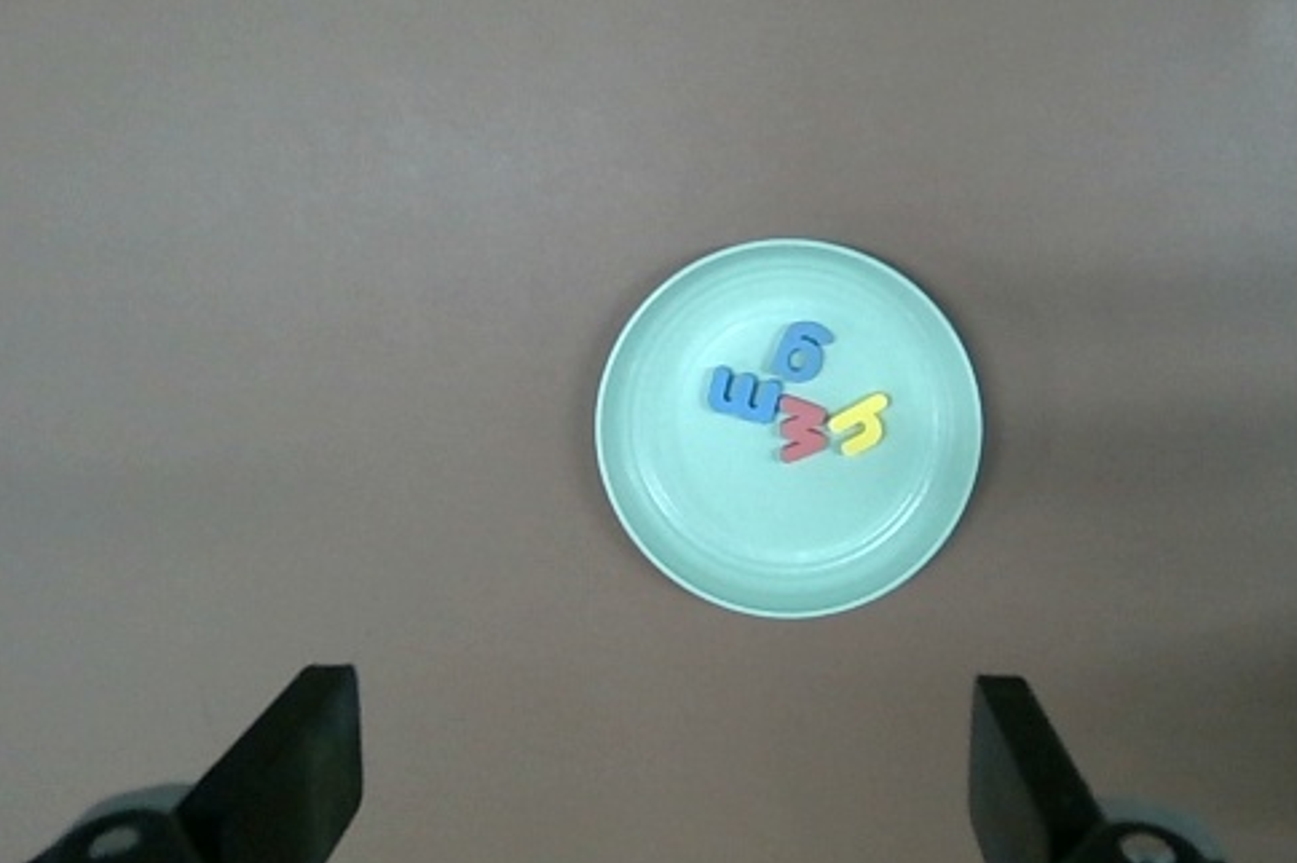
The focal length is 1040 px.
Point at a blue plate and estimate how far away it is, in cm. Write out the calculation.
Location: (711, 387)
Edge pixels: (596, 428), (979, 428)
Span in the image = 979 − 596 = 383 px
Physical span ≈ 19.9 cm
Depth = focal length × physical span / span in the image = 1040 × 19.9 / 383 = 54.0 cm
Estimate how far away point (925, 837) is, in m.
0.58
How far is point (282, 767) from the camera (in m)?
0.12
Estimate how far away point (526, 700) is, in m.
0.59
